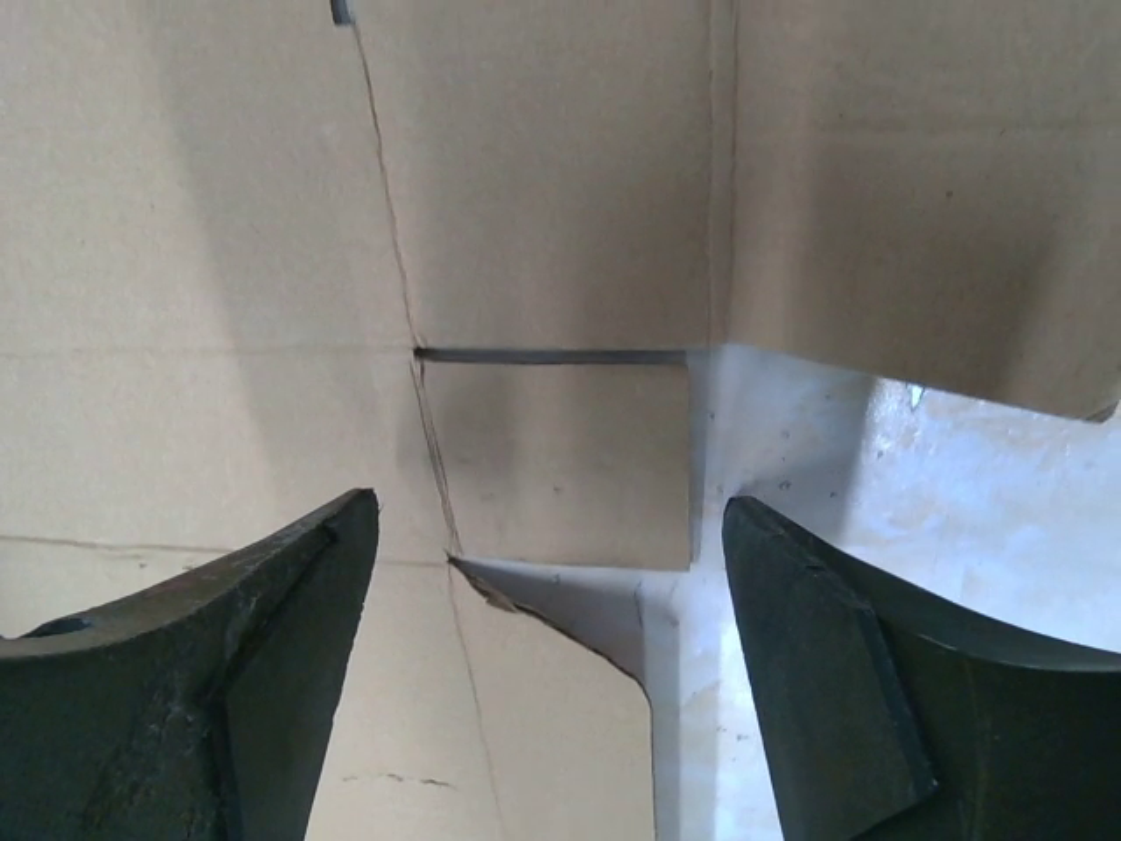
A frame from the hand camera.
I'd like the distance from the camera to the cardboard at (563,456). 15.5 cm.
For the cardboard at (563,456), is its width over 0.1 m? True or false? False.
